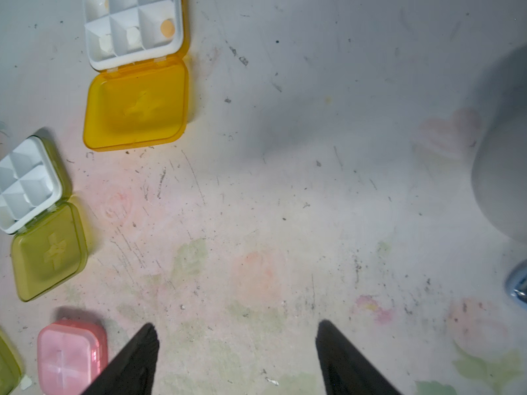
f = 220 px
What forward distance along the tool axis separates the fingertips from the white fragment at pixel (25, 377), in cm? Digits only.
8.7
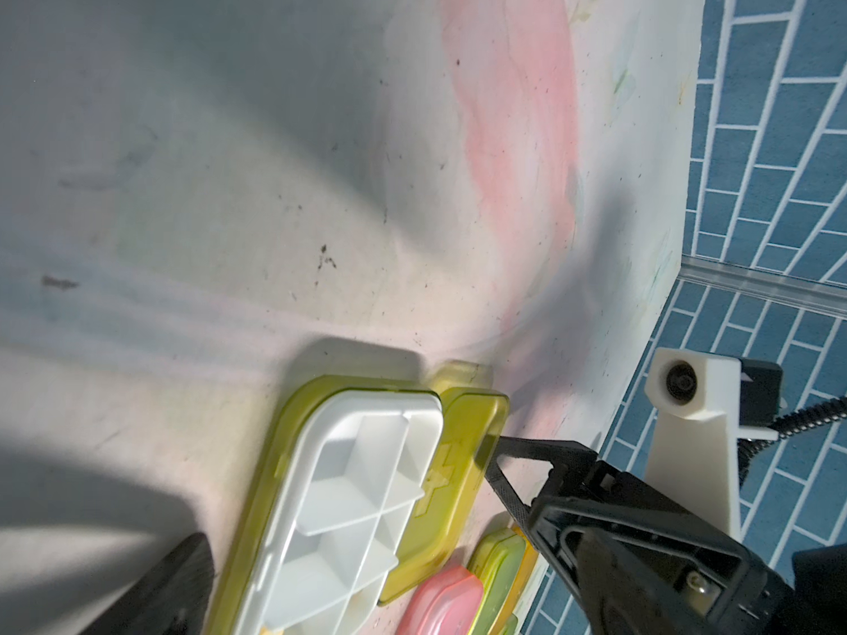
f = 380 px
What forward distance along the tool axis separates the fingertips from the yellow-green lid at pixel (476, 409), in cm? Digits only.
8.1
